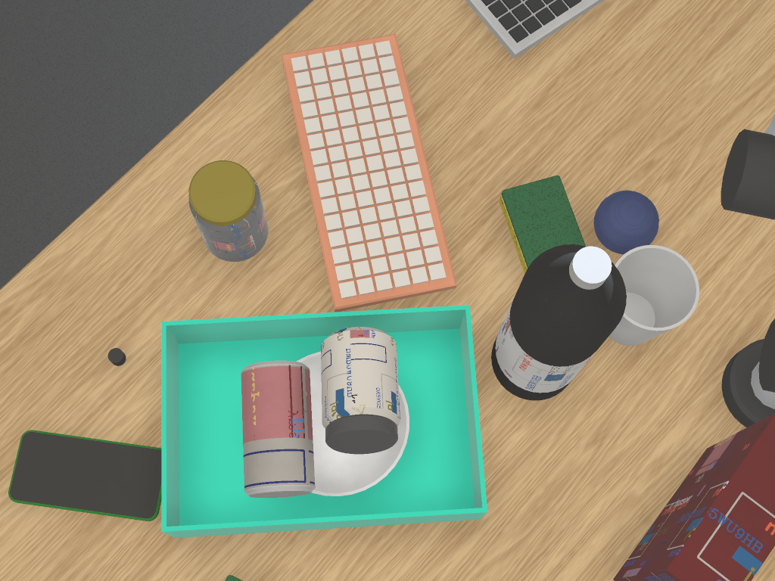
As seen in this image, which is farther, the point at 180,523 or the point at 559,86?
the point at 559,86

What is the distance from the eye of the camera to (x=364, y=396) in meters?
1.012

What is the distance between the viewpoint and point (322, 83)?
1.214 meters

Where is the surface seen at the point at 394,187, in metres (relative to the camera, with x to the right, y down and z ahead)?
(0.008, -0.109, 1.176)

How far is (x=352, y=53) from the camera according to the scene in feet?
4.009

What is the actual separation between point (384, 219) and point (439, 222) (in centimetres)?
5.8

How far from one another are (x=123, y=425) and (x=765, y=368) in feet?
2.057

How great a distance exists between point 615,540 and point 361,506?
25.3cm

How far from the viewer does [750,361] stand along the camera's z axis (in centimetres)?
110.9

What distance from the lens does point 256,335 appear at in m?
1.124

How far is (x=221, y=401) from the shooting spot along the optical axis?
112.0 cm

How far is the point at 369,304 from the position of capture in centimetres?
115.0

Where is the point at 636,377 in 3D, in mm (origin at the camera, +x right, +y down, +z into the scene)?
(256, 89, 1138)

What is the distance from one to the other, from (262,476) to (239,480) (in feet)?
0.313

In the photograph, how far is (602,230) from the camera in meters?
1.136

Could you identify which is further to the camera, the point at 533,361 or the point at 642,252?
the point at 642,252

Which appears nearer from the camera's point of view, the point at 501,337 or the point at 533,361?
the point at 533,361

